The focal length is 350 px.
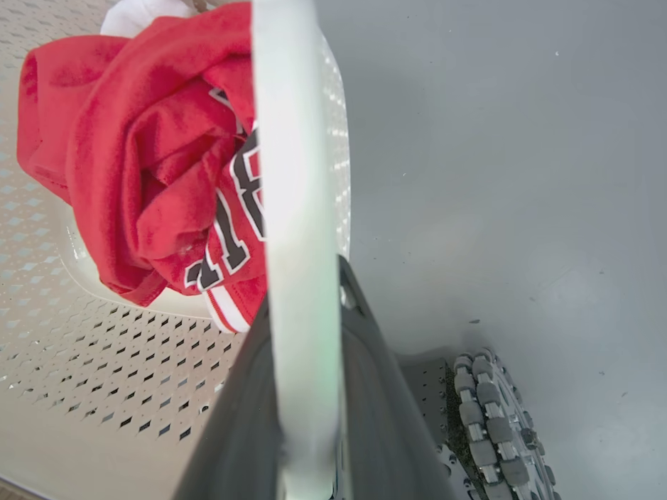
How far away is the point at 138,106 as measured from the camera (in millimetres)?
150

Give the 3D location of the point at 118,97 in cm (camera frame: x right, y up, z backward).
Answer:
(-9.6, 6.9, -14.8)

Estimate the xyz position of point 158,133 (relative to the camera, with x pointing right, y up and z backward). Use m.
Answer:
(-0.081, 0.054, -0.155)

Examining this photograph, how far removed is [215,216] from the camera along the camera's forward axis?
0.162 meters

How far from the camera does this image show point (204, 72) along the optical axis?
0.157m

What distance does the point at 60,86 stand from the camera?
17.0 centimetres

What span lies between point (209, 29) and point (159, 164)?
6.5cm

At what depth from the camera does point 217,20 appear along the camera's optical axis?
152 mm

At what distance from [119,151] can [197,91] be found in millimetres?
45

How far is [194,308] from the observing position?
0.269 m

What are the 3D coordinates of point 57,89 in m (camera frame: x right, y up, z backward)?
(-0.145, 0.084, -0.169)

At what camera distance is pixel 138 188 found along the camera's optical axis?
6.38 inches

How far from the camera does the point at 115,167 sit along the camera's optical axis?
0.154 metres

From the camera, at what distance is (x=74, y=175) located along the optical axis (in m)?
0.158
